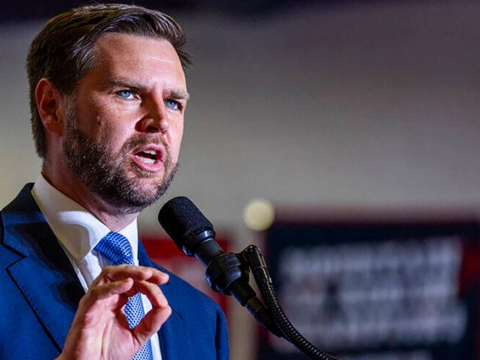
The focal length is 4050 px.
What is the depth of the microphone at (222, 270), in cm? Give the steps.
Edges: (168, 201), (281, 336)
Actual size across the line of sight ≈ 18.7 cm
Size in pixels = √((281 - 168)² + (336 - 201)²) = 176 px
Distance from the camera = focal length × actual size / size in pixels = 4050 × 18.7 / 176 = 430.3 cm
